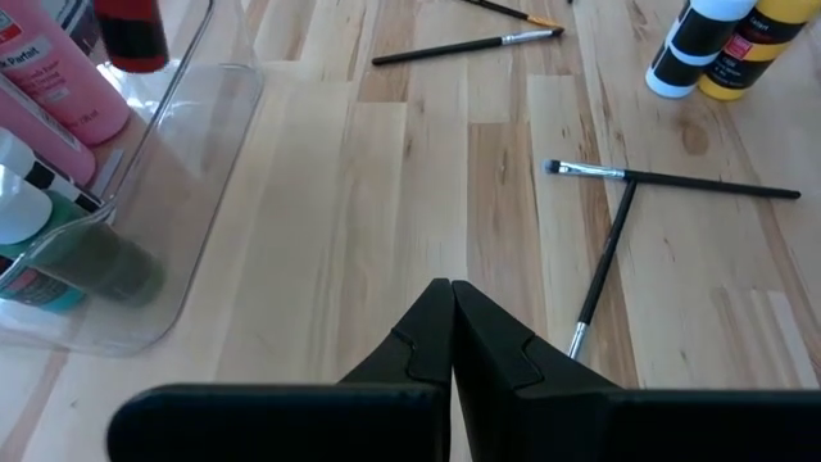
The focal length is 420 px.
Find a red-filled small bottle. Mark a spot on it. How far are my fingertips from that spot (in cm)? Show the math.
Where the fingertips would meet: at (451, 307), depth ≈ 11.0 cm
Red-filled small bottle: at (130, 18), depth ≈ 23.5 cm
Forward = object depth − fingertip depth = 23.5 − 11.0 = 12.5 cm
Right of the fingertips ≈ -17.2 cm
Down from the fingertips ≈ -14.3 cm
Straight-line distance = √(forward² + right² + down²) = √(12.5² + (-17.2)² + (-14.3)²) = 25.6 cm
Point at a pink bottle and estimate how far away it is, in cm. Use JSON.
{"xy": [44, 63], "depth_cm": 24.7}
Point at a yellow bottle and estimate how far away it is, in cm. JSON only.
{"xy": [774, 23], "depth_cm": 24.4}
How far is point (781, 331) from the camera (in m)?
0.220
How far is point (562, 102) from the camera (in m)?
0.301
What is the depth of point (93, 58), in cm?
34.8
